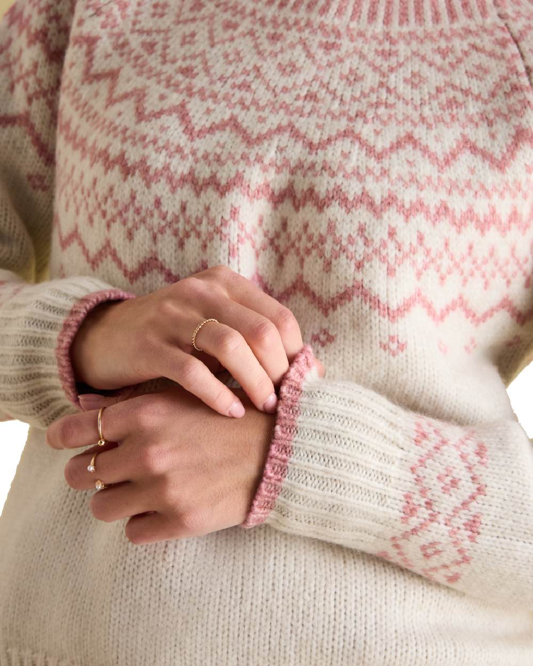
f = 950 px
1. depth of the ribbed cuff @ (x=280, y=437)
454 mm.
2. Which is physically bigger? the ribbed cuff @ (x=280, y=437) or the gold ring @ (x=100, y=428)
The ribbed cuff.
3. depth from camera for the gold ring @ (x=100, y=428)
463 mm.
